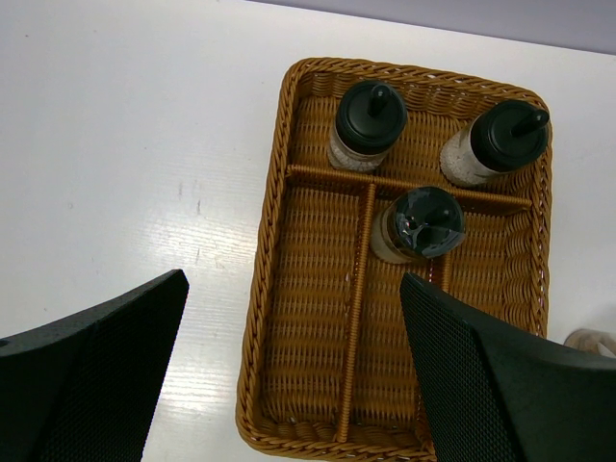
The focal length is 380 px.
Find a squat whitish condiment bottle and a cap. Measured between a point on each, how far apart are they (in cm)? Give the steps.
Squat whitish condiment bottle: pixel (505, 139), depth ~ 33.2 cm
Cap: pixel (371, 115), depth ~ 32.6 cm
Gap across the image ~ 12.3 cm
Depth gap = 33.2 - 32.6 = 0.6 cm
Straight-line distance = sqrt(gap across the image**2 + depth gap**2) = sqrt(12.3**2 + 0.6**2) = 12.3 cm
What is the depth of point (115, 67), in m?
0.44
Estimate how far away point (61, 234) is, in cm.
41.4
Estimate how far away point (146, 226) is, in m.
0.42
